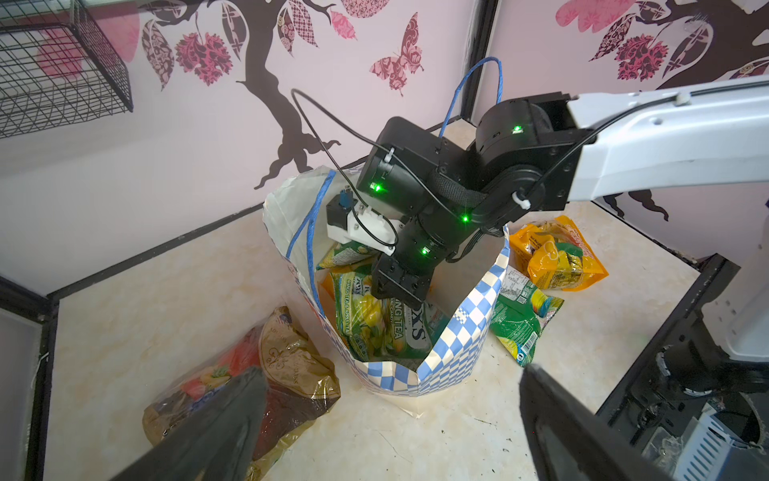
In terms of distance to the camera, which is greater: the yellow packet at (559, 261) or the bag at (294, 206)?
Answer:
yellow packet
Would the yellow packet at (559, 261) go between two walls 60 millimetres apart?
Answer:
Nope.
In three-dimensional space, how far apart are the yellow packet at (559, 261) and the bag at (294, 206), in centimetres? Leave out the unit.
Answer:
46.0
